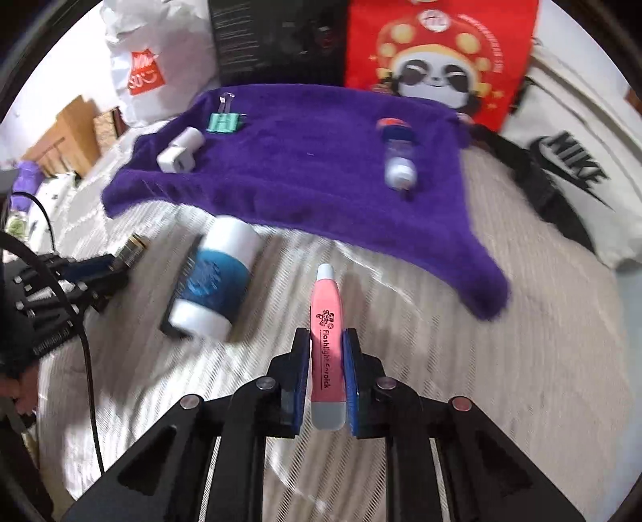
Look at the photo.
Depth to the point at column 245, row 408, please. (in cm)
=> 6.5 cm.
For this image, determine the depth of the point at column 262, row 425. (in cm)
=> 6.4 cm.
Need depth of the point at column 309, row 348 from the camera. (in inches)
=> 4.3 in.
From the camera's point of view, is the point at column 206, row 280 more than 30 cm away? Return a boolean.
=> False
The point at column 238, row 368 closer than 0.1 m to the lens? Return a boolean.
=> False
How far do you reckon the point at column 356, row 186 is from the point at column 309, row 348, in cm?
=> 14.3 cm.
